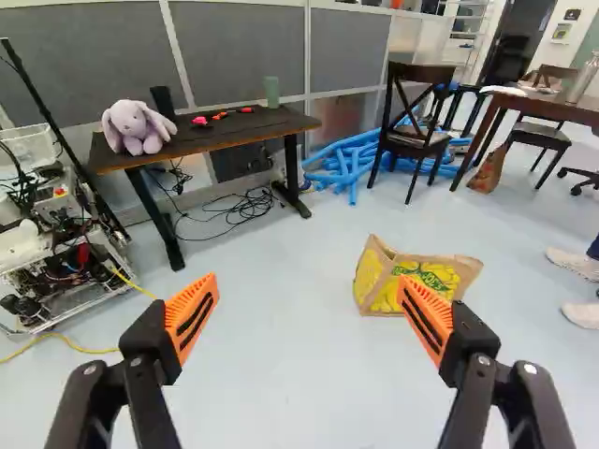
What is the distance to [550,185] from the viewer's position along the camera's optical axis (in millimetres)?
2050

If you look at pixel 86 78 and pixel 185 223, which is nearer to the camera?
pixel 86 78

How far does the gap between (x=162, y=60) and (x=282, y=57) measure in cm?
76.8

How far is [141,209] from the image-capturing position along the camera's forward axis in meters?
1.57

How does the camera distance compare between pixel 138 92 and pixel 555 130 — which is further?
pixel 555 130

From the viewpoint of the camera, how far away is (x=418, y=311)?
0.14 meters

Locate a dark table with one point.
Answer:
[225,133]

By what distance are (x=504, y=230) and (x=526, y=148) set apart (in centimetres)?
211.3

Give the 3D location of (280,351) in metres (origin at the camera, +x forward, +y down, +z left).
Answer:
(0.951, 0.503, 0.118)

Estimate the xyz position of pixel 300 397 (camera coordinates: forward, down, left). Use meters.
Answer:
(0.826, 0.610, 0.027)

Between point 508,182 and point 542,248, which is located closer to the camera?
point 542,248

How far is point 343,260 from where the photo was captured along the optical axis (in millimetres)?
1340

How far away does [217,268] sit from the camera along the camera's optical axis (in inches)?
50.72

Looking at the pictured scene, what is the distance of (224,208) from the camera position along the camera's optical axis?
68.46 inches

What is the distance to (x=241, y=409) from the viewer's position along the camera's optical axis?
79.5cm

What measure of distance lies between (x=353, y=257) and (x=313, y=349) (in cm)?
58.9

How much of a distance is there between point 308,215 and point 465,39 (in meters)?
7.58

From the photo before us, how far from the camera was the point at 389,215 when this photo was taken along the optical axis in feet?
5.50
